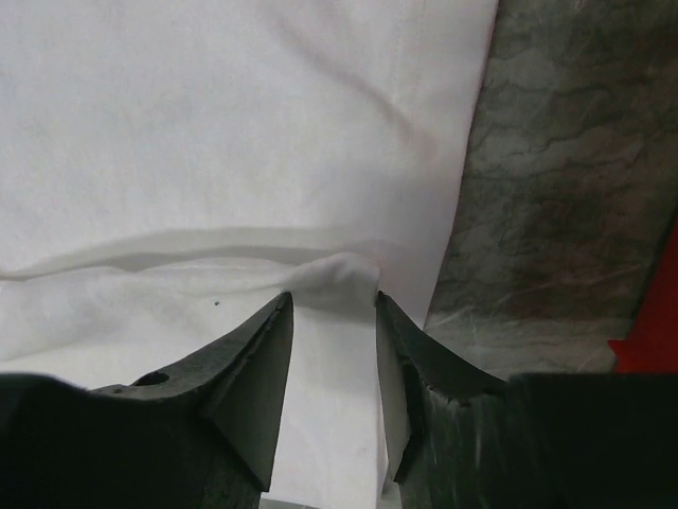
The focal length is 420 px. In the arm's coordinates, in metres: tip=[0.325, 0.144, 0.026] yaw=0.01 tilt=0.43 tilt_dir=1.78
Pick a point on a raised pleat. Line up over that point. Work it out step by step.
Raised pleat: pixel (337, 270)
Going straight down, the gripper lands at: (335, 292)
Offset right in the image ≈ 0.001 m
Offset up in the image ≈ 0.010 m
Image right, in the arm's axes = (cos(yaw), sin(yaw)) = (cos(0.01), sin(0.01)) = (1.000, 0.010)
Image up, in the arm's axes = (-sin(yaw), cos(yaw)) = (-0.010, 1.000)
Move = offset right × image right + offset up × image up = 0.001 × (1.000, 0.010) + 0.010 × (-0.010, 1.000) = (0.001, 0.010) m
New position = tip + move = (0.325, 0.144) + (0.001, 0.010) = (0.326, 0.154) m
Length of the move = √(0.001² + 0.010²) = 0.010 m
Lined up already (within 0.02 m)? 0.010 < 0.02, so yes
